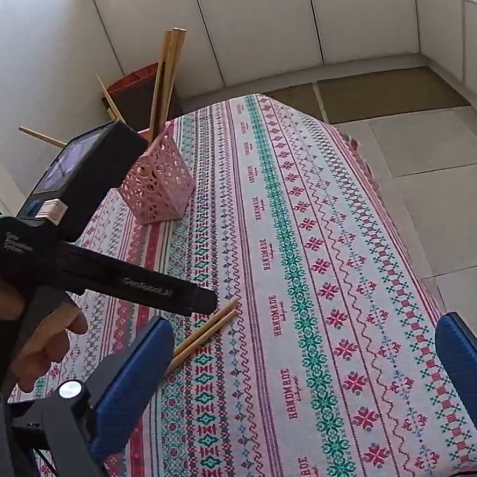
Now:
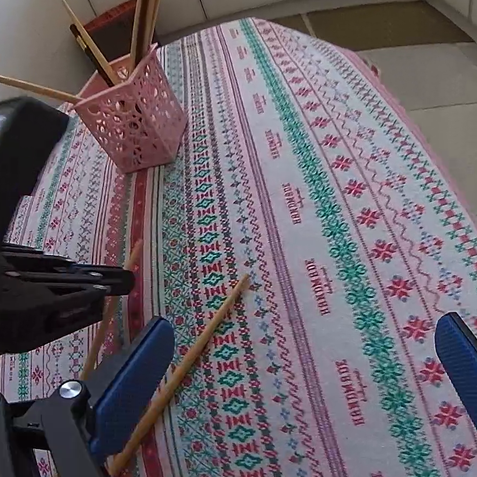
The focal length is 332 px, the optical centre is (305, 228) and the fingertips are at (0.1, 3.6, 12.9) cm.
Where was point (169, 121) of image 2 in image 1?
[179, 186]
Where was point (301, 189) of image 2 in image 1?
[273, 244]
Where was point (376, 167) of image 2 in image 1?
[333, 227]
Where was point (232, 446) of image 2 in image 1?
[198, 427]
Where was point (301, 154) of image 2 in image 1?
[277, 217]
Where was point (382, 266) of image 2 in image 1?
[325, 302]
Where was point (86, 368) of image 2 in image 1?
[96, 367]
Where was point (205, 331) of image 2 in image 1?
[190, 343]
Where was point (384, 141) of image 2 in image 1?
[344, 206]
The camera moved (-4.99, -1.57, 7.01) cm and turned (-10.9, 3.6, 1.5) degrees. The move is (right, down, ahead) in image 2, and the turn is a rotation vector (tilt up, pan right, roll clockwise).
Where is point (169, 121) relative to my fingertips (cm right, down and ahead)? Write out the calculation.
Same point in image 1: (179, 186)
Lens distortion: too large to triangulate
Depth ≈ 29.9 cm
Right of the camera ≈ -13.5 cm
Down from the camera ≈ -10.6 cm
Offset = (right, down, depth) - fingertips = (-13.5, -10.6, 29.9) - (0.1, 3.6, 12.9) = (-13.6, -14.2, 17.0) cm
Between the fingers? no
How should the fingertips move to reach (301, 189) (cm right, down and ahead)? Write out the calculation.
Same point in image 1: (273, 244)
Lens distortion: small
Without the rotation = (273, 244) rotated by (10.9, -3.6, -1.5) degrees = (251, 181)
Disparity in x = 251 - 301 = -50 px
Pixels from centre = 251 - 305 = -54 px
Depth = (focal length * move right - pixels from centre * move ahead) / disparity = (332 * (-4.99) - (-54) * 7.01) / (-50) = (-1656.68 - (-378.54)) / (-50) = -1278.14 / (-50) = 25.6 cm
Right of the camera = (x - centre x) * depth / focal length = (301 - 305) * 25.6 / 332 = -0.3 cm
Down from the camera = (y - centre y) * depth / focal length = (189 - 228) * 25.6 / 332 = -3.0 cm
Offset = (right, down, depth) - fingertips = (-0.3, -3.0, 25.6) - (0.1, 3.6, 12.9) = (-0.4, -6.6, 12.7) cm
Between the fingers? no
